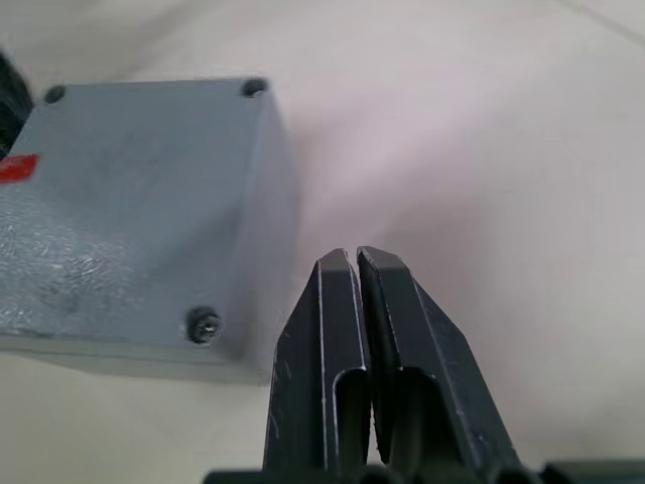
Can you tell me whether the spot at pixel (140, 186) or the spot at pixel (160, 345) is closer to the camera? The spot at pixel (160, 345)
Let me know the depth of the spot at pixel (114, 203). Use centimetres. No need to be exact. 10cm
Please report the distance between the lens and the spot at pixel (31, 206). Use centimetres. No need to be exact. 10cm
Quick one: depth of the spot at pixel (130, 267)? Use centimetres. No need to be exact. 9cm
